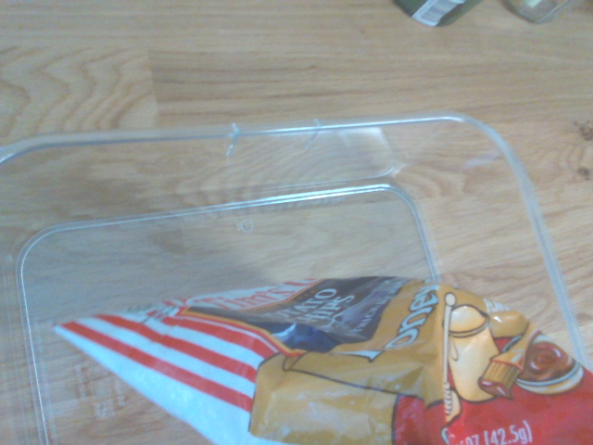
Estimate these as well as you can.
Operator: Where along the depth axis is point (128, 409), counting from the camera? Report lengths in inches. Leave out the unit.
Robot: 10.6
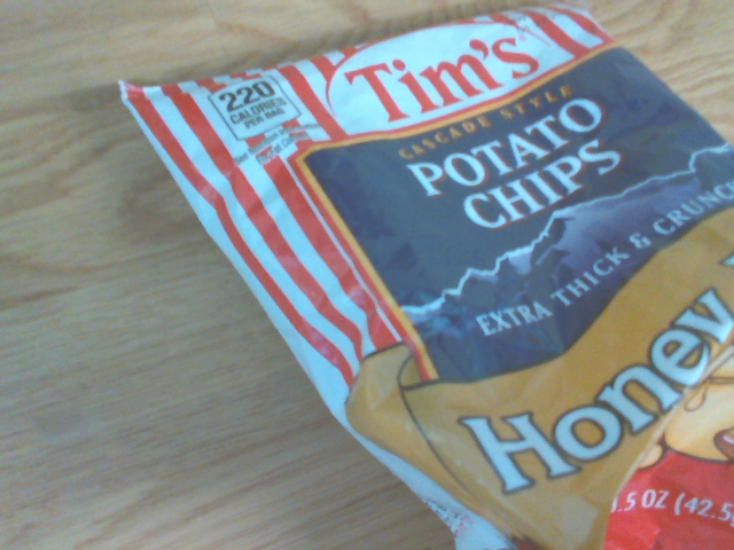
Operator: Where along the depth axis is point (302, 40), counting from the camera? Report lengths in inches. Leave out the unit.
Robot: 7.8
